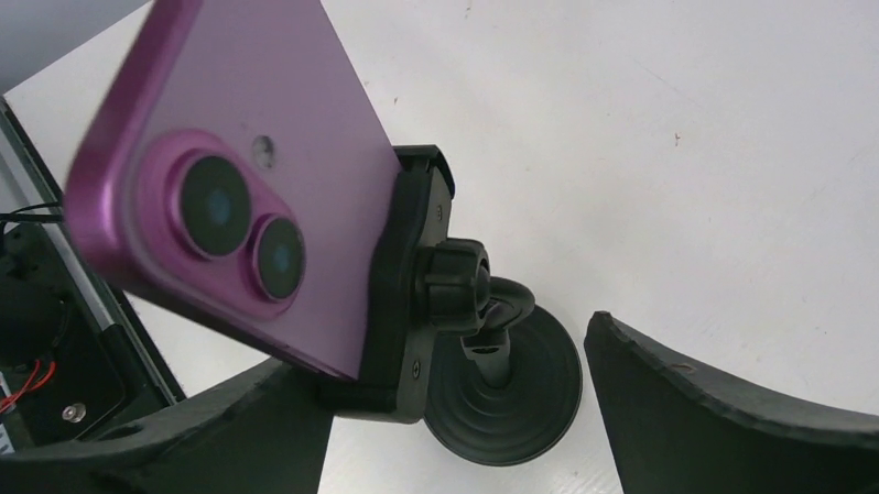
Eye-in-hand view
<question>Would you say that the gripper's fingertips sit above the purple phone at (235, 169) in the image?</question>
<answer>No.</answer>
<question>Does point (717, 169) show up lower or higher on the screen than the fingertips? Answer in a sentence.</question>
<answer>Point (717, 169) is higher in the photo.</answer>
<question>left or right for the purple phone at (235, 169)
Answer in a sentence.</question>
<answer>To reach the purple phone at (235, 169), the hand has to go left.</answer>
